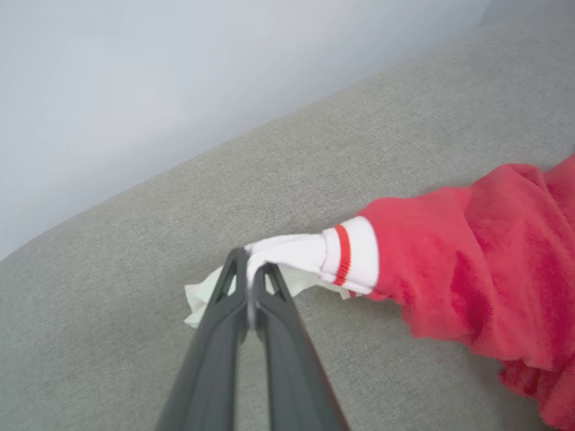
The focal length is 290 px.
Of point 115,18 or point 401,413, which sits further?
point 115,18

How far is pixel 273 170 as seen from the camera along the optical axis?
0.311m

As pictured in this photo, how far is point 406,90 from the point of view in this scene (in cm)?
35.5

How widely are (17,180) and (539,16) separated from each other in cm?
77.0

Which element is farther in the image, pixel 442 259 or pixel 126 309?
pixel 126 309

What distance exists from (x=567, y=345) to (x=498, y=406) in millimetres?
62

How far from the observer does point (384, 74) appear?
0.379 metres

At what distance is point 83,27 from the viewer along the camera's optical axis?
0.280 meters

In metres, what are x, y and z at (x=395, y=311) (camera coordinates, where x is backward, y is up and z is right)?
(-0.237, -0.074, 0.082)

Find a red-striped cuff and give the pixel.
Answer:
(347, 263)

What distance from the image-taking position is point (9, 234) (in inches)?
16.99

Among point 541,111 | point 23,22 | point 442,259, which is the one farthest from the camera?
point 541,111

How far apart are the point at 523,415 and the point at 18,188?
600 millimetres

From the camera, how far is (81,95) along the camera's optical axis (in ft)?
1.086

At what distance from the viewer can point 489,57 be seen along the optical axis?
37.2cm

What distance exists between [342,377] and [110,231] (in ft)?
0.855

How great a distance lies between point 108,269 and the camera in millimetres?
275

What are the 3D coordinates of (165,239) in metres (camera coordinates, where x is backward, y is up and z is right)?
(-0.284, -0.024, -0.122)
